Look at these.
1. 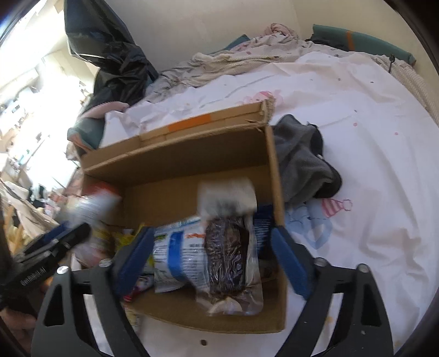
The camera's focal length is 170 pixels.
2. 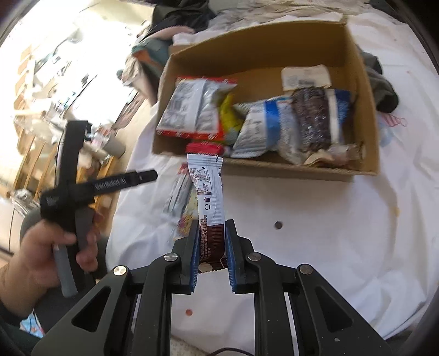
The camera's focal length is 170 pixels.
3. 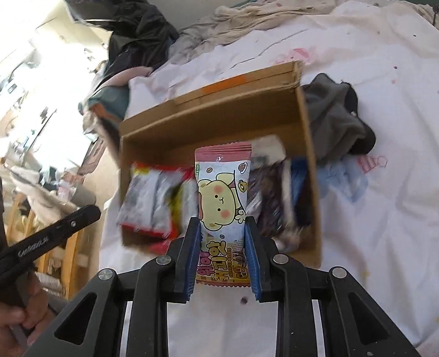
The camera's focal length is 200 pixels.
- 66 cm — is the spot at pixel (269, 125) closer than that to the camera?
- Yes.
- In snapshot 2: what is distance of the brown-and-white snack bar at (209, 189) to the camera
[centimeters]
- About 12.3 cm.
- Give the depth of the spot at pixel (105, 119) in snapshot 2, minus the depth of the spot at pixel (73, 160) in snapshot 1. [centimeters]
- 132.5 cm.
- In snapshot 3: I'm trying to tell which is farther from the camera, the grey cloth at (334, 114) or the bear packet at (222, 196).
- The grey cloth.
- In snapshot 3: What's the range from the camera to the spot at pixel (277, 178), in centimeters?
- About 23.4 cm.
